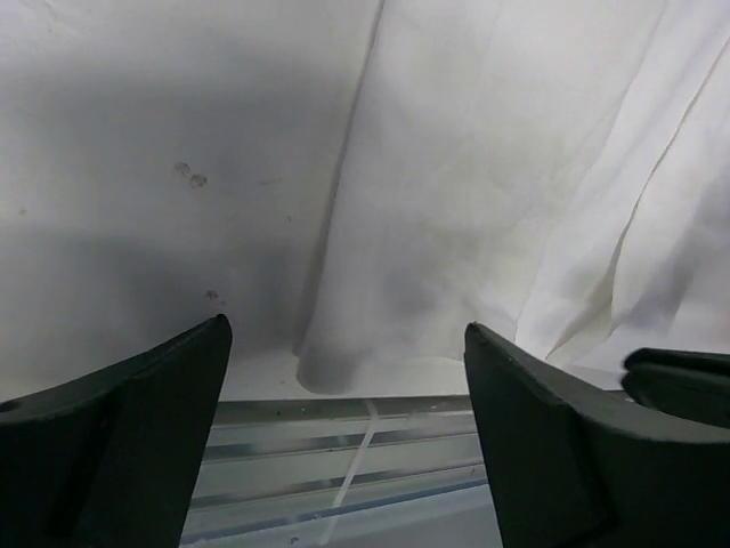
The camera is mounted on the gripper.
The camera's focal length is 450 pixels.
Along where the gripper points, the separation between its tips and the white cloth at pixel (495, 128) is 62mm.
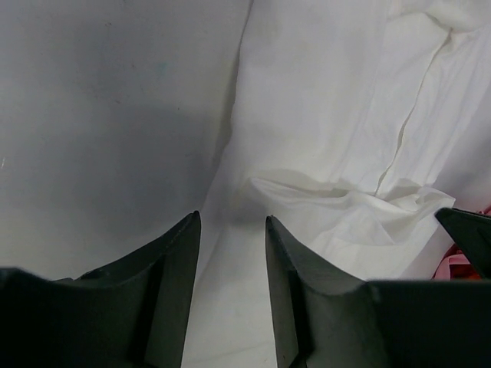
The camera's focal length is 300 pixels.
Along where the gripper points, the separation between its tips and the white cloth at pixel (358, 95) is 85mm.
